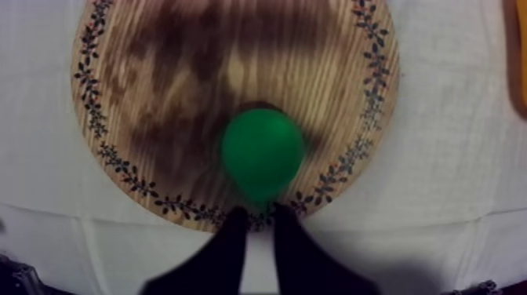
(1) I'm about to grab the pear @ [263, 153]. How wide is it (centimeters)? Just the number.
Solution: 6.3
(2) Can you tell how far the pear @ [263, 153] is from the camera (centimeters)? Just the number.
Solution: 22.5
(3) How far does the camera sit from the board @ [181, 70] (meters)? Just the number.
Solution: 0.253
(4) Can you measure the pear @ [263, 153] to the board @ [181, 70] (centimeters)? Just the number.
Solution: 10.6
